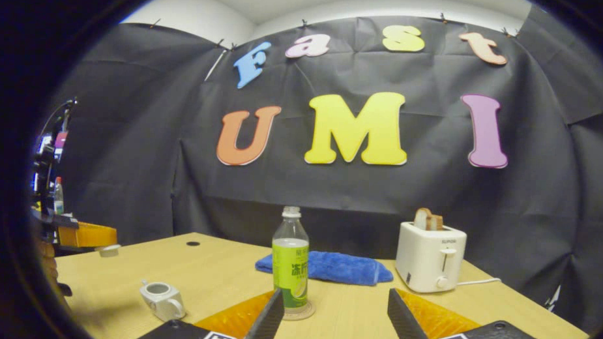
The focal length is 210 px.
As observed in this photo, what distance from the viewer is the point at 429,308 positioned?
0.08 metres

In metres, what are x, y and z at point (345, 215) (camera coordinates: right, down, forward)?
(0.148, 0.175, 0.671)

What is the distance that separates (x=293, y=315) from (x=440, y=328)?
30.9 centimetres

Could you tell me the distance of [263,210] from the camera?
2.656ft

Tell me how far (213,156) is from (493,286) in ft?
4.10

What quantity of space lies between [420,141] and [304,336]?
687mm

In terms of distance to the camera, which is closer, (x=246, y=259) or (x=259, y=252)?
(x=246, y=259)

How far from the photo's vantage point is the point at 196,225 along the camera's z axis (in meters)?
0.98

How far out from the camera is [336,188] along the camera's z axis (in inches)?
27.85

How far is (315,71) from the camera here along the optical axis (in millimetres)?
881

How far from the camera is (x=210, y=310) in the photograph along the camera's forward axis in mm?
277

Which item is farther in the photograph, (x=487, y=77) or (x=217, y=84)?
(x=217, y=84)

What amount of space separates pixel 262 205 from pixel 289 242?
520 mm

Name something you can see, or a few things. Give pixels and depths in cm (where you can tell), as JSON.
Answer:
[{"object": "teapot", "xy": [162, 298]}, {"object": "lid", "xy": [110, 250]}, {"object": "bottle", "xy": [290, 263], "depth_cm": 30.3}]

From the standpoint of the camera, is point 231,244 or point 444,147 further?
point 231,244

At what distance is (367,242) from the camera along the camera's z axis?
63.3cm

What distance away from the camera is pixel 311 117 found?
0.82 m

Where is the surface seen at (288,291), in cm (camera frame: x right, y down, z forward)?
(-3.2, 23.0, 29.5)
